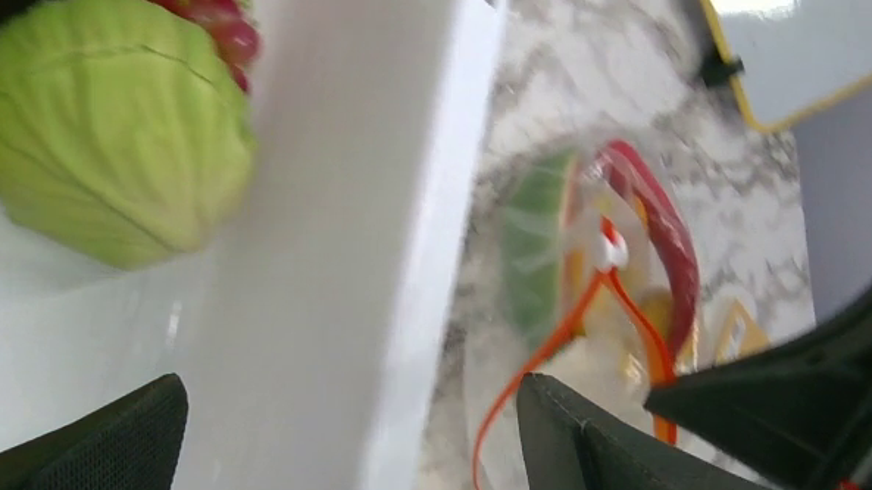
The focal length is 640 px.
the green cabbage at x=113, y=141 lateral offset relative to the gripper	Left by 8 cm
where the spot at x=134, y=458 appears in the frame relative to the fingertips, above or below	Below
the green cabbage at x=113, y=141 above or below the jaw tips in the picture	Above
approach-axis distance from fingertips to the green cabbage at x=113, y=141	9 cm
